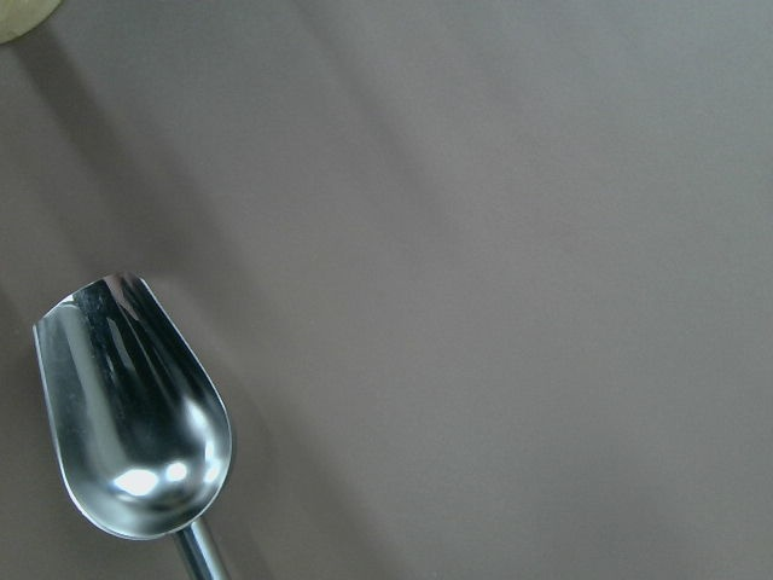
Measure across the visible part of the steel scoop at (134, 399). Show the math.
Actual span ~ 14.6 cm
Edges: (108, 277), (163, 535)
Span in pixels = sqrt((163 - 108)**2 + (535 - 277)**2) = 264 px
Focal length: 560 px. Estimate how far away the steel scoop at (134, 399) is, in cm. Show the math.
Depth = focal length * actual span / span in pixels = 560 * 14.6 / 264 = 31.0 cm
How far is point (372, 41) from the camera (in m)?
0.324
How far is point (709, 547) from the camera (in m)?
0.359
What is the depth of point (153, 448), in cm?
30.0
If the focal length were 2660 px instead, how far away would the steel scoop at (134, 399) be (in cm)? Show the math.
Depth = focal length * actual span / span in pixels = 2660 * 14.6 / 264 = 147.1 cm
